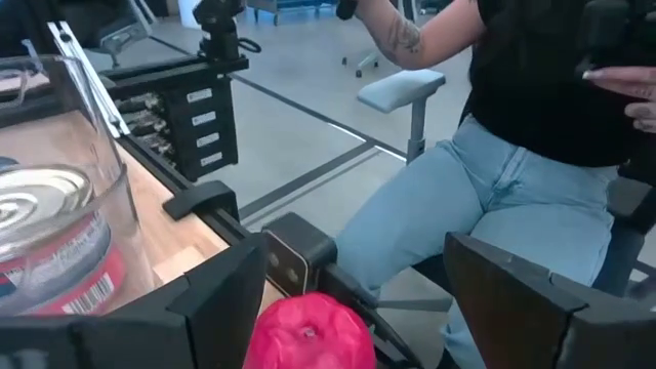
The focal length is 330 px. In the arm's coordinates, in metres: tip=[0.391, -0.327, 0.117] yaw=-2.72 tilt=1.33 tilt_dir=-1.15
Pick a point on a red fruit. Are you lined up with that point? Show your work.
Red fruit: at (311, 333)
Spot straight below the gripper: (349, 358)
Offset right in the picture ≈ -0.018 m
Offset up in the picture ≈ 0.012 m
Picture right, in the arm's axes = (cos(yaw), sin(yaw)) = (cos(-2.72), sin(-2.72)) = (-0.912, -0.409)
Picture up, in the arm's axes = (-sin(yaw), cos(yaw)) = (0.409, -0.912)
Move = offset right * picture right + offset up * picture up = -0.018 * (-0.912, -0.409) + 0.012 * (0.409, -0.912) = (0.021, -0.004) m
Target = tip + move = (0.391, -0.327) + (0.021, -0.004) = (0.412, -0.331) m
Length of the move = sqrt(0.021^2 + (-0.004)^2) = 0.021 m
Lined up (within 0.02 m)? 0.021 >= 0.02, so no
